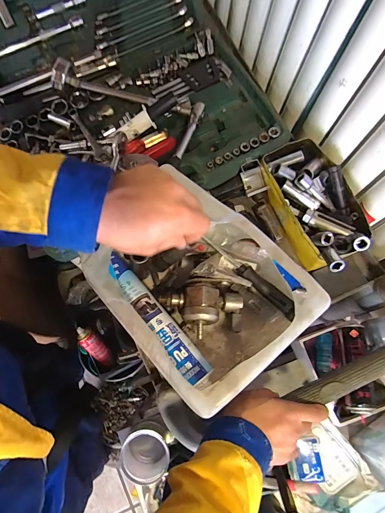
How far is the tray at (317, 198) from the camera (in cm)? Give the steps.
Endpoints: (281, 147), (344, 269)
Actual span ≈ 25.8 cm
Span in the image = √((344 − 281)² + (269 − 147)²) = 137 px
Focal length ≈ 310 px
Distance = focal length × actual span ÷ span in the image = 310 × 25.8 ÷ 137 = 58.4 cm
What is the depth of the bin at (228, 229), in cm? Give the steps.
Endpoints: (165, 167), (317, 319)
Actual span ≈ 27.6 cm
Span in the image = √((317 − 165)² + (319 − 167)²) = 215 px
Distance = focal length × actual span ÷ span in the image = 310 × 27.6 ÷ 215 = 39.8 cm
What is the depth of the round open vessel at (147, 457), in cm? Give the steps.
Endpoints: (144, 429), (144, 485)
Actual span ≈ 10.0 cm
Span in the image = 485 − 429 = 56 px
Distance = focal length × actual span ÷ span in the image = 310 × 10.0 ÷ 56 = 55.4 cm
